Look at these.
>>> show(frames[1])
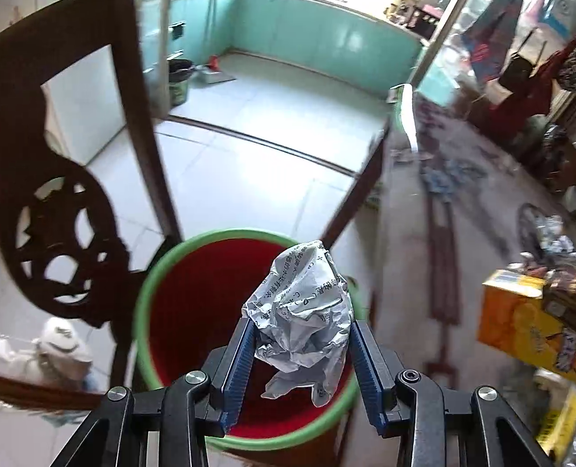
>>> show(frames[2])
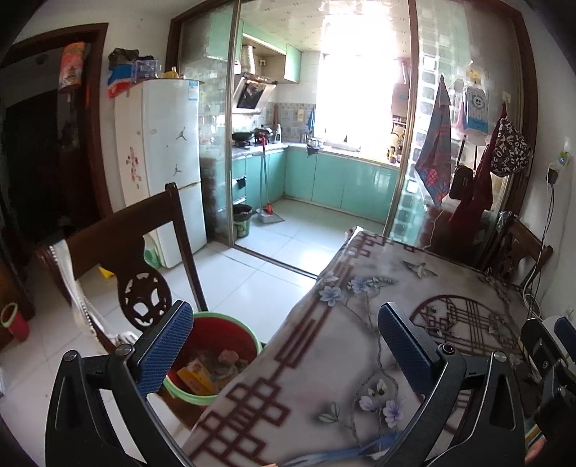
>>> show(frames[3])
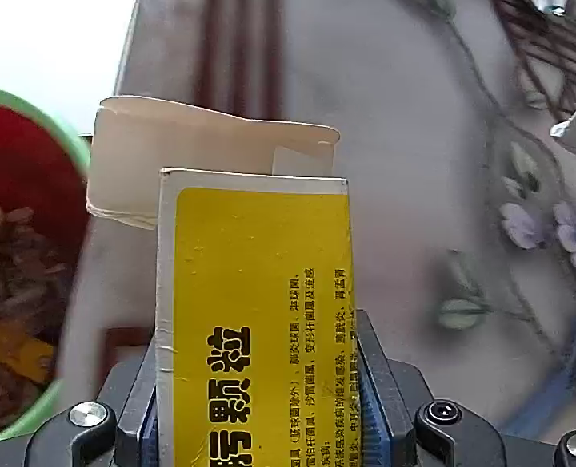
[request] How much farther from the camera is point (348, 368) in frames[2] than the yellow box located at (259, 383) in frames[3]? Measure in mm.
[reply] 247 millimetres.
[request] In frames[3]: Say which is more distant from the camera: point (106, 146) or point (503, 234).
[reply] Point (503, 234).
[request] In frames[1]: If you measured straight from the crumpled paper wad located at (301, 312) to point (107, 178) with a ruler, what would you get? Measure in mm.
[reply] About 1400 millimetres.
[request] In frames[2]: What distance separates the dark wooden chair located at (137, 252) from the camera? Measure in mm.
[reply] About 470 millimetres.
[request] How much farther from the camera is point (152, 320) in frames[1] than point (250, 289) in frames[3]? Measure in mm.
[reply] 157 millimetres.
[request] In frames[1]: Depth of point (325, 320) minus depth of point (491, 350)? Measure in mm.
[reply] About -106 millimetres.
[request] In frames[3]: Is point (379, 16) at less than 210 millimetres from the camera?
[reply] No.
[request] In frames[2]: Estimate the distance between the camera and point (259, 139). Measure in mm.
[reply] About 2391 millimetres.
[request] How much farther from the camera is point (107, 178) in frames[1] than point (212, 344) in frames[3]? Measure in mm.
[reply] 1034 millimetres.
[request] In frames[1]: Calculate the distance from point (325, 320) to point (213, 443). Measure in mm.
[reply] About 197 millimetres.
